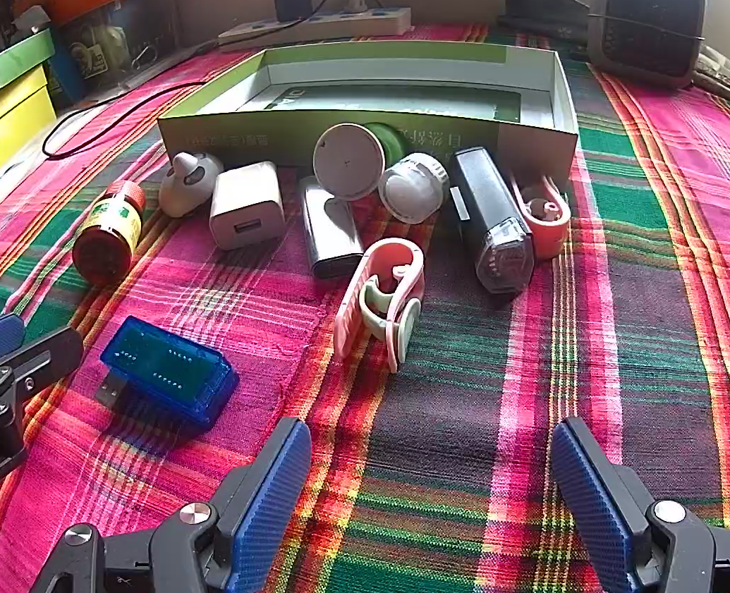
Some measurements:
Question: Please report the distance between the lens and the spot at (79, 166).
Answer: 32 centimeters

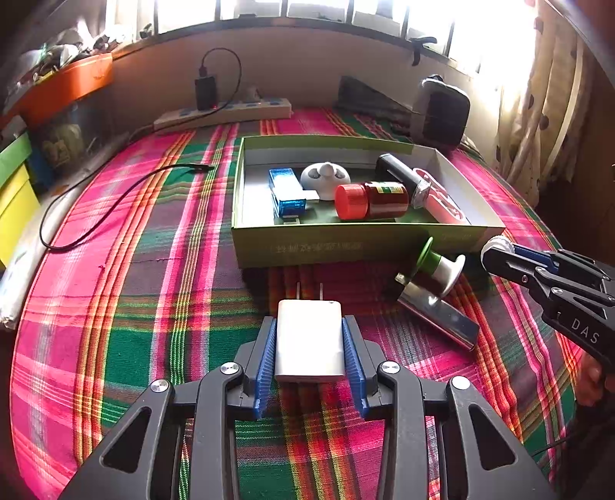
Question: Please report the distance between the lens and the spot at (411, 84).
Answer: 42 centimeters

